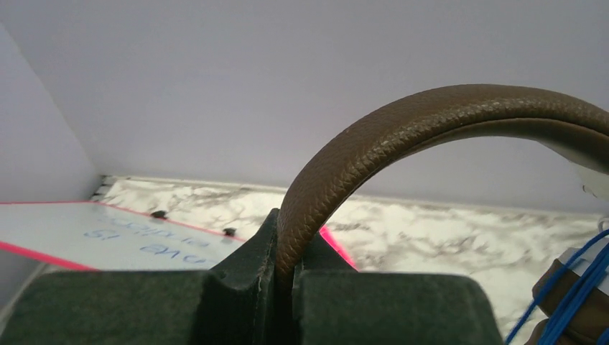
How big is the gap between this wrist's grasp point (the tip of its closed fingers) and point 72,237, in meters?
0.360

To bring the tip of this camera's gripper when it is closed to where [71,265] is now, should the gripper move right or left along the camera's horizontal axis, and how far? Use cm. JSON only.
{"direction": "left", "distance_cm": 21.9}

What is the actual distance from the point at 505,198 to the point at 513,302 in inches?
9.30

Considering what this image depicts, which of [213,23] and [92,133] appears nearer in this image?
[213,23]

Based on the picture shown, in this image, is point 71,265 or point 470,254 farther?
point 470,254

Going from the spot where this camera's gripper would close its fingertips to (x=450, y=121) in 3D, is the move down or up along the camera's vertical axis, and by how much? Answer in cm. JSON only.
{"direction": "up", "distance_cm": 3.2}

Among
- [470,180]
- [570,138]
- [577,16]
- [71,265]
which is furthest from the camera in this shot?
[470,180]

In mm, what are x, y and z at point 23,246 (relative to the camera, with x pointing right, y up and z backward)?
(-284, -70, -307)

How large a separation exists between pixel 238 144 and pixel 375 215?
0.324 metres

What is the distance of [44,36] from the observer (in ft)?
1.681

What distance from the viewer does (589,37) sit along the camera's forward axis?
0.429 metres

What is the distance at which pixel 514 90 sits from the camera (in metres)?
0.083

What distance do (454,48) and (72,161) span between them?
0.769m

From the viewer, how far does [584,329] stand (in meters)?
0.131

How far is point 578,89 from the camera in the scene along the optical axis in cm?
48.8

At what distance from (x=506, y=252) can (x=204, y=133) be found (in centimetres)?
64.3

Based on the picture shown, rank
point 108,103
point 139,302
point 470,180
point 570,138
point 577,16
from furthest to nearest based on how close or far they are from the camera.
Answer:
point 470,180 > point 108,103 > point 577,16 > point 570,138 > point 139,302

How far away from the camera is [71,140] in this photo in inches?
25.69

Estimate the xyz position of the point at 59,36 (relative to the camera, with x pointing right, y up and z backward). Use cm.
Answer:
(-41.1, 23.2, -51.0)

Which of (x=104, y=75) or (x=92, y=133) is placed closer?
(x=104, y=75)

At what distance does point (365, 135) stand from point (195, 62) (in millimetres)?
513

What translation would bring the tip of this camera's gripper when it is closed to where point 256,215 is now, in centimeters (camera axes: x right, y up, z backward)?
(-9.9, -6.5, -50.3)

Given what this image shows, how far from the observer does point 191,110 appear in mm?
591

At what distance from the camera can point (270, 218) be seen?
0.126 meters

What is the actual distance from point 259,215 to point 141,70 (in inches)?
13.69

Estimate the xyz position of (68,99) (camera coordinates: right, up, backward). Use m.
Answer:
(-0.468, 0.150, -0.601)

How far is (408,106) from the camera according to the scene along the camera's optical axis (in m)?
0.086
